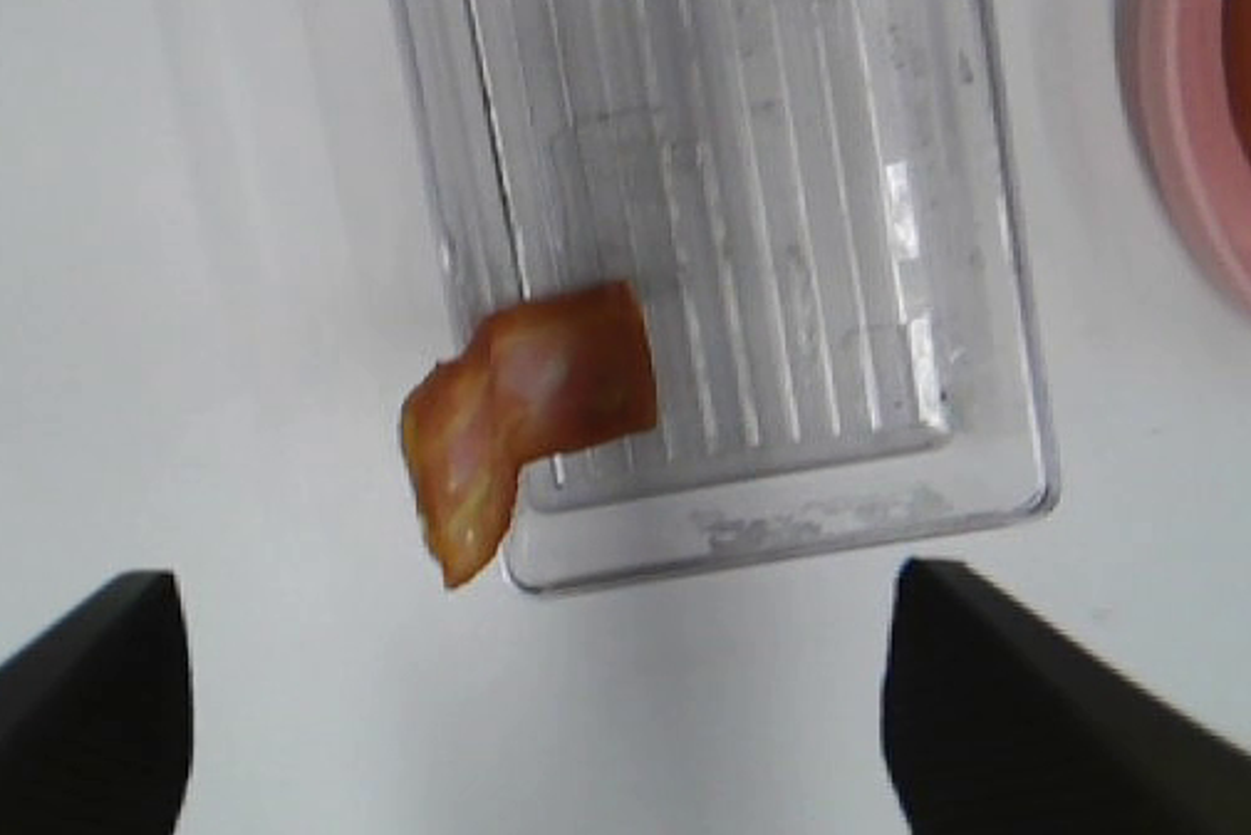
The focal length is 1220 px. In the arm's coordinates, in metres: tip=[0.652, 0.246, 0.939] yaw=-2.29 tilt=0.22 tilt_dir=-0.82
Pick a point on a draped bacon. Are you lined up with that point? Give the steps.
Draped bacon: pixel (526, 400)
Spot straight below the gripper: (502, 346)
Offset right in the picture ≈ 0.007 m
Offset up in the picture ≈ -0.017 m
Picture right, in the arm's axes = (cos(yaw), sin(yaw)) = (cos(-2.29), sin(-2.29)) = (-0.659, -0.752)
Picture up, in the arm's axes = (-sin(yaw), cos(yaw)) = (0.752, -0.659)
Move = offset right × picture right + offset up × picture up = 0.007 × (-0.659, -0.752) + (-0.017) × (0.752, -0.659) = (-0.017, 0.006) m
Target = tip + move = (0.652, 0.246) + (-0.017, 0.006) = (0.635, 0.252) m
Distance to move = √((-0.017)² + 0.006²) = 0.018 m
Lined up (within 0.02 m)? 0.018 < 0.02, so yes
